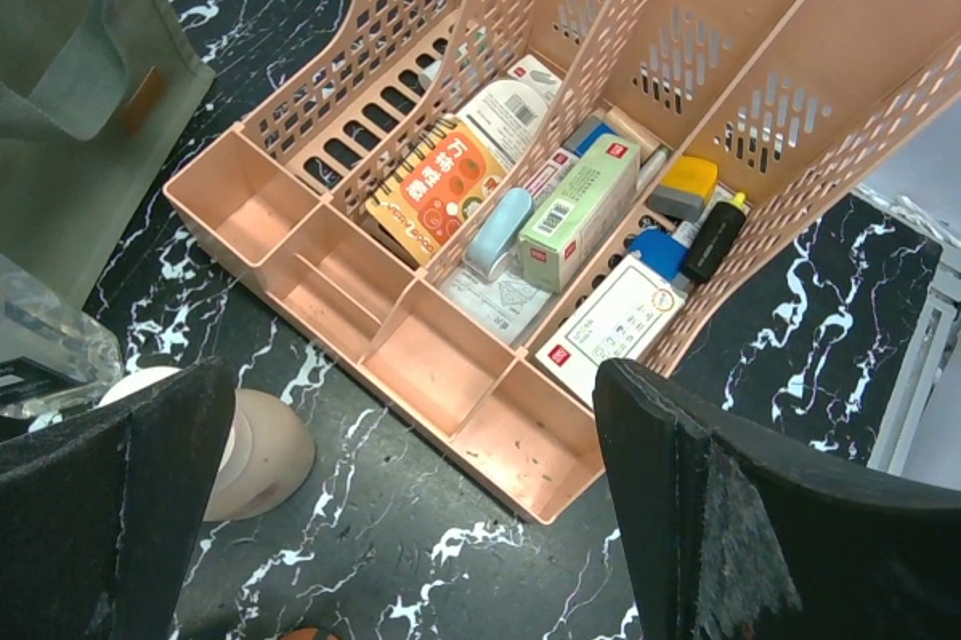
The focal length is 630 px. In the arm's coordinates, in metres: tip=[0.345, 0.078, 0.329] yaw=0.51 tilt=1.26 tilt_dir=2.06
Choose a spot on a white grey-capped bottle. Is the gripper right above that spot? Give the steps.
White grey-capped bottle: pixel (18, 355)
Where the gripper would land: (391, 487)
Offset right in the picture ≈ -0.199 m
Offset up in the picture ≈ 0.056 m
Picture right, in the arm's axes = (cos(yaw), sin(yaw)) = (cos(0.51), sin(0.51)) = (0.873, 0.488)
Picture up, in the arm's axes = (-sin(yaw), cos(yaw)) = (-0.488, 0.873)
Move = offset right × picture right + offset up × picture up = -0.199 × (0.873, 0.488) + 0.056 × (-0.488, 0.873) = (-0.201, -0.048) m
Goal = tip + move = (0.345, 0.078) + (-0.201, -0.048) = (0.144, 0.030) m
Distance to move = √((-0.201)² + (-0.048)²) = 0.207 m
Lined up (within 0.02 m)? 0.207 ≥ 0.02, so no
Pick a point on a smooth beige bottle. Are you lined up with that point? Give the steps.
Smooth beige bottle: pixel (267, 461)
Where the gripper would land: (391, 487)
Offset right in the picture ≈ -0.065 m
Offset up in the picture ≈ 0.003 m
Picture right, in the arm's axes = (cos(yaw), sin(yaw)) = (cos(0.51), sin(0.51)) = (0.873, 0.488)
Picture up, in the arm's axes = (-sin(yaw), cos(yaw)) = (-0.488, 0.873)
Move = offset right × picture right + offset up × picture up = -0.065 × (0.873, 0.488) + 0.003 × (-0.488, 0.873) = (-0.058, -0.029) m
Goal = tip + move = (0.345, 0.078) + (-0.058, -0.029) = (0.287, 0.049) m
Distance to move = √((-0.058)² + (-0.029)²) = 0.065 m
Lined up (within 0.02 m)? 0.065 ≥ 0.02, so no
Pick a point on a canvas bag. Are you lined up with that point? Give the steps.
Canvas bag: pixel (71, 79)
Where the gripper would land: (391, 487)
Offset right in the picture ≈ -0.180 m
Offset up in the picture ≈ 0.197 m
Picture right, in the arm's axes = (cos(yaw), sin(yaw)) = (cos(0.51), sin(0.51)) = (0.873, 0.488)
Picture up, in the arm's axes = (-sin(yaw), cos(yaw)) = (-0.488, 0.873)
Move = offset right × picture right + offset up × picture up = -0.180 × (0.873, 0.488) + 0.197 × (-0.488, 0.873) = (-0.253, 0.084) m
Goal = tip + move = (0.345, 0.078) + (-0.253, 0.084) = (0.092, 0.162) m
Distance to move = √((-0.253)² + 0.084²) = 0.267 m
Lined up (within 0.02 m)? 0.267 ≥ 0.02, so no
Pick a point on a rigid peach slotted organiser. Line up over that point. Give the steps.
Rigid peach slotted organiser: pixel (706, 20)
Where the gripper would land: (391, 487)
Offset right in the picture ≈ 0.203 m
Offset up in the picture ≈ 0.290 m
Picture right, in the arm's axes = (cos(yaw), sin(yaw)) = (cos(0.51), sin(0.51)) = (0.873, 0.488)
Picture up, in the arm's axes = (-sin(yaw), cos(yaw)) = (-0.488, 0.873)
Move = offset right × picture right + offset up × picture up = 0.203 × (0.873, 0.488) + 0.290 × (-0.488, 0.873) = (0.036, 0.352) m
Goal = tip + move = (0.345, 0.078) + (0.036, 0.352) = (0.381, 0.430) m
Distance to move = √(0.036² + 0.352²) = 0.354 m
Lined up before the move (within 0.02 m)? 0.354 ≥ 0.02, so no
